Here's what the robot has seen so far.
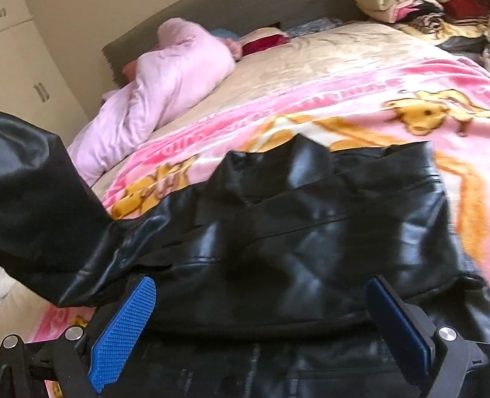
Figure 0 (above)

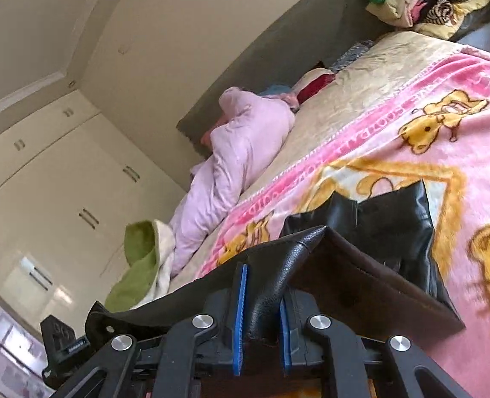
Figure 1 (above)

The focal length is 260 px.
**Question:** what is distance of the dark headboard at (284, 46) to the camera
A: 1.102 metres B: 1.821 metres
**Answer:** B

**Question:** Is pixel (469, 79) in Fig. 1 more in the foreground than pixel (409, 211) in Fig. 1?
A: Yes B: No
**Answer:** B

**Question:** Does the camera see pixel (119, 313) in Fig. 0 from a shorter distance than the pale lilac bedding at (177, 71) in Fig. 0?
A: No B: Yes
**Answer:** B

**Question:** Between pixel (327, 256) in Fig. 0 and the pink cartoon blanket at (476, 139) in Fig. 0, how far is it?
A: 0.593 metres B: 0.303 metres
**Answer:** B

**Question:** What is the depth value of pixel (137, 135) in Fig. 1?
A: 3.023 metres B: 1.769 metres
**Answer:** A

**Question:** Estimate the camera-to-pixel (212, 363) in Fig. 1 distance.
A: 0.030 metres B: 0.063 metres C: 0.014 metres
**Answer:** B

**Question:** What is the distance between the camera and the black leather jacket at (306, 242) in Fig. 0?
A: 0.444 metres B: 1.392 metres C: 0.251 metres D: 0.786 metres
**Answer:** C

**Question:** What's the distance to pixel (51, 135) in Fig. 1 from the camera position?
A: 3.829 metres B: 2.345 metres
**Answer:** B

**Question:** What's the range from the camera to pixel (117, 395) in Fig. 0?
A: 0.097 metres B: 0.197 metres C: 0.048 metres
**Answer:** B

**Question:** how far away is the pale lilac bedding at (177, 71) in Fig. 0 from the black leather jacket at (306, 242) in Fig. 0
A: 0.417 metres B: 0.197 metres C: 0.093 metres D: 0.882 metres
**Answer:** D

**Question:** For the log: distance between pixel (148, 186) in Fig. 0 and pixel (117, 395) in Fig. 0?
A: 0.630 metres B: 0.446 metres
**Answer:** B

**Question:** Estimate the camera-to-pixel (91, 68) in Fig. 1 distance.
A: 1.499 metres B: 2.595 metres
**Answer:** B

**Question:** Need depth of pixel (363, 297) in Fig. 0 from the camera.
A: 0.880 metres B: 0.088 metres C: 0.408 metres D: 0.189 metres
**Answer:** D

